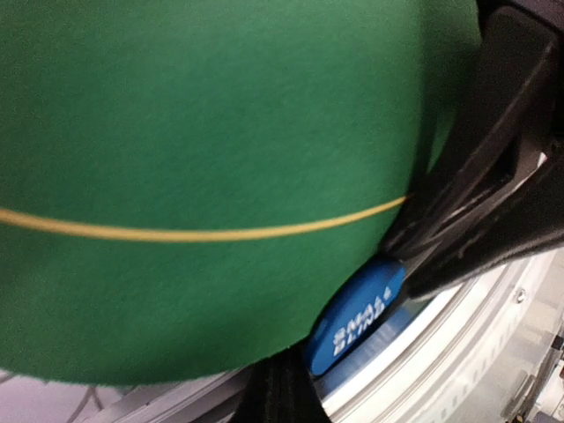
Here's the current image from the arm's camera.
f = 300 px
camera range to the grey metal rail at (458, 353) ... 124 mm
true distance the grey metal rail at (458, 353) to the blue round button disc at (357, 318) ... 91 mm
depth diff the point at (441, 296) - the point at (458, 269) ... 40 mm
the point at (377, 265) distance to camera ... 82 mm
the point at (85, 254) distance from viewpoint ... 47 mm
3D dist the point at (441, 296) to the point at (458, 269) ... 49 mm
